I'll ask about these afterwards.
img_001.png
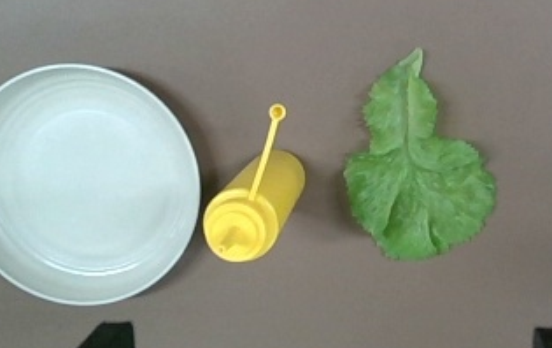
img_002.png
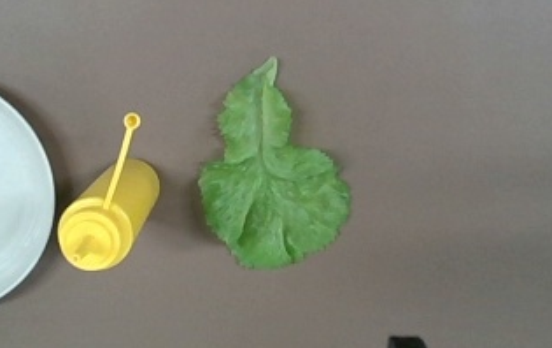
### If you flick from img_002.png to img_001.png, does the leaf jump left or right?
Right.

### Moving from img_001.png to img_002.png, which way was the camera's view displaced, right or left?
Right.

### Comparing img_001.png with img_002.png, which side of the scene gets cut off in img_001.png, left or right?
Right.

